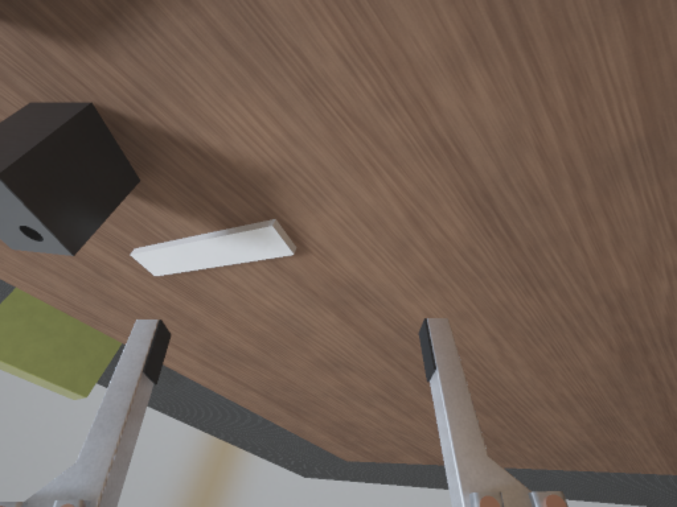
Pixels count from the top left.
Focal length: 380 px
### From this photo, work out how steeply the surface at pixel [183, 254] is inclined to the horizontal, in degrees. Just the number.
0

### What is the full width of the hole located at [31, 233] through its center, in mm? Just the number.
14

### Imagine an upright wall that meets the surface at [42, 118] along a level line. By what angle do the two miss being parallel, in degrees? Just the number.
0

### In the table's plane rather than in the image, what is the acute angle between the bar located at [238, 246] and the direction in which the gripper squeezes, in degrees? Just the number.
27

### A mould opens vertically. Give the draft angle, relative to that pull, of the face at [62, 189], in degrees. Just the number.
0

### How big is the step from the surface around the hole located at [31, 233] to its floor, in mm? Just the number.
5

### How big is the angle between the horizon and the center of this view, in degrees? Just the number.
39

